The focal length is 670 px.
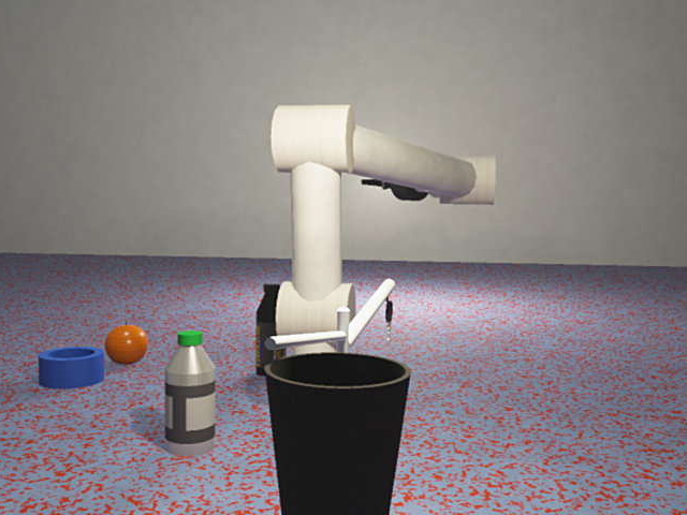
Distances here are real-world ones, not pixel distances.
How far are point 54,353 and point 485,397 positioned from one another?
738 millimetres

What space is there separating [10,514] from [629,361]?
46.09 inches

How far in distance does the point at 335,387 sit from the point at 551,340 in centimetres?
132.0

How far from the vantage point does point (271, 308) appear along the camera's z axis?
1195 millimetres

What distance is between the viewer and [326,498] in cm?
37.4

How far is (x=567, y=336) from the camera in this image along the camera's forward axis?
163.8 centimetres

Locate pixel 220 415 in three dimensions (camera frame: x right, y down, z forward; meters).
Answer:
(-0.179, 0.231, 0.975)

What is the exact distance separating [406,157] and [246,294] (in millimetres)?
1383

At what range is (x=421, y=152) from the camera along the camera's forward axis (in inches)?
39.73

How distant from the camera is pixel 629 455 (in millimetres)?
859

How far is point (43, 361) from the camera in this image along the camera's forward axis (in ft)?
3.600

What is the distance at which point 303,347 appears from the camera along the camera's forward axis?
0.881 metres

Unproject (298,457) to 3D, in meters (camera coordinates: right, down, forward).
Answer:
(-0.025, 0.112, 0.375)

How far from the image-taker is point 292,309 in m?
0.869

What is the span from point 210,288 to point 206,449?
63.65 inches

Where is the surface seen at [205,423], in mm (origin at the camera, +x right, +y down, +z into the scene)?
(-170, 205, 825)

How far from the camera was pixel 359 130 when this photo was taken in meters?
0.891

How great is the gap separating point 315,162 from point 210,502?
410mm
